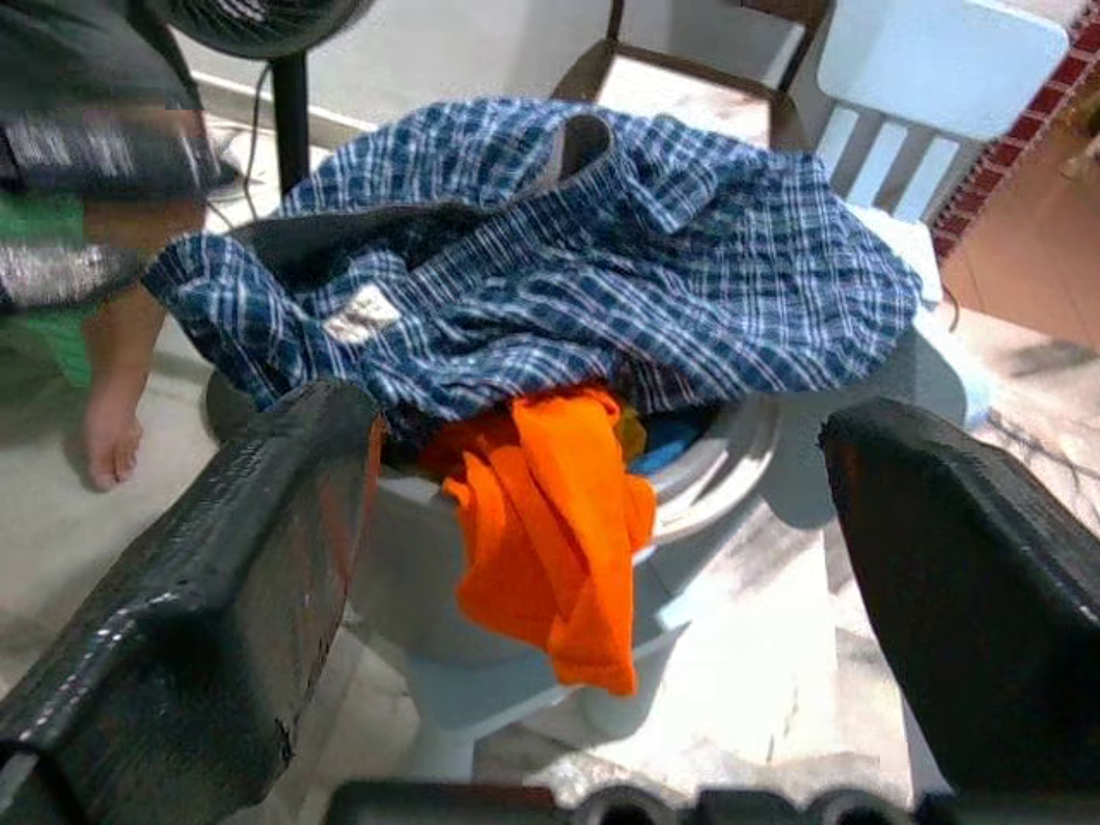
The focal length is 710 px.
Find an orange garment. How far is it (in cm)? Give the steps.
Location: (550, 518)
Opposite edges: (520, 398), (578, 684)
Span in the image = √((578 − 520)² + (684 − 398)²) = 292 px
Physical span ≈ 14.0 cm
Distance = focal length × physical span / span in the image = 710 × 14.0 / 292 = 34.0 cm
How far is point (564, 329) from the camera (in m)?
0.38
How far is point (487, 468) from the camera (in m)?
0.36
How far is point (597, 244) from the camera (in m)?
0.44
